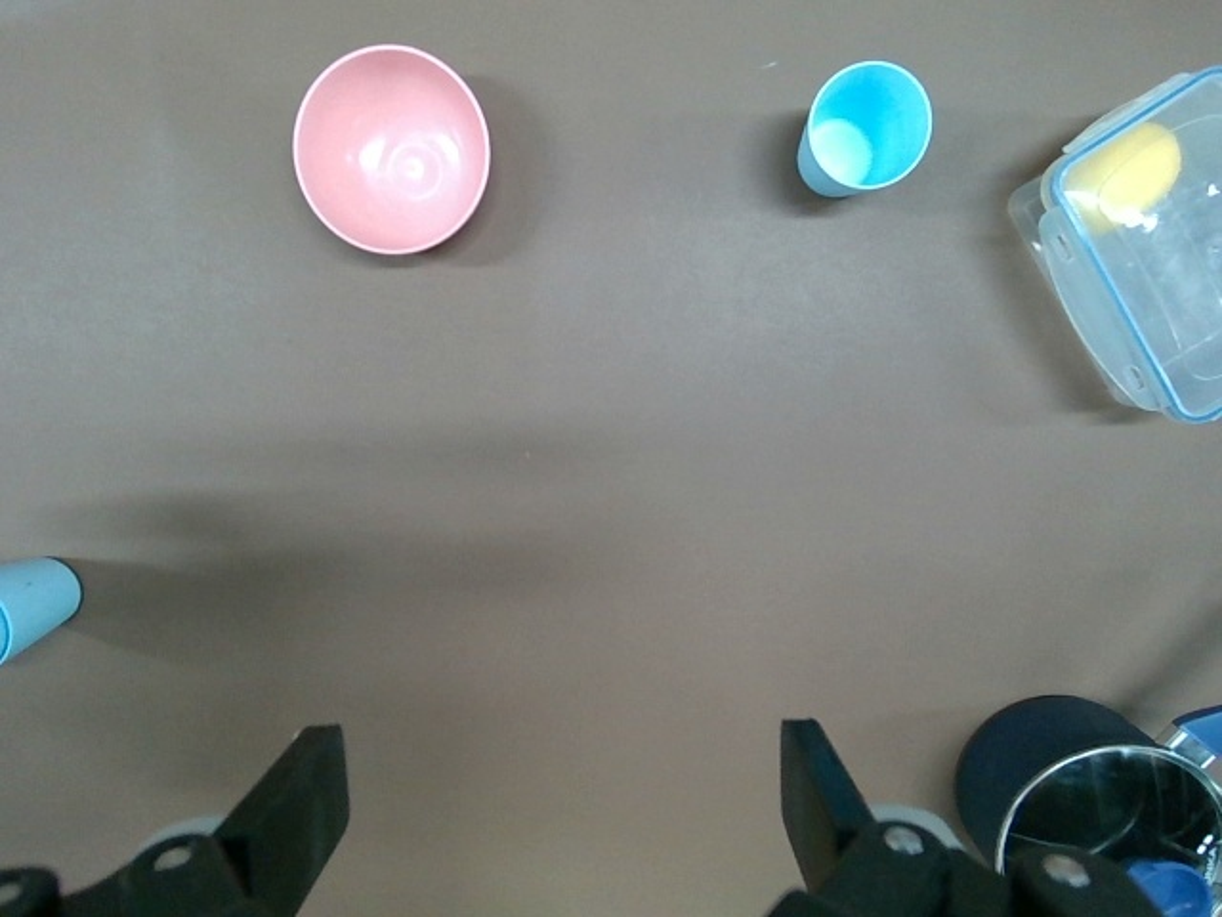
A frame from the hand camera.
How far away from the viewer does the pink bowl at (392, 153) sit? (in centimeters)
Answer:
Its depth is about 52.9 cm.
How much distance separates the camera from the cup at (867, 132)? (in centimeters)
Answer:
It's roughly 52.1 cm from the lens.
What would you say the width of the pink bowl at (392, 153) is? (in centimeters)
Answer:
I'd put it at 13.3 cm.
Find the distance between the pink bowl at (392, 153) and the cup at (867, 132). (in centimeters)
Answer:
About 34.0 cm, straight-line.
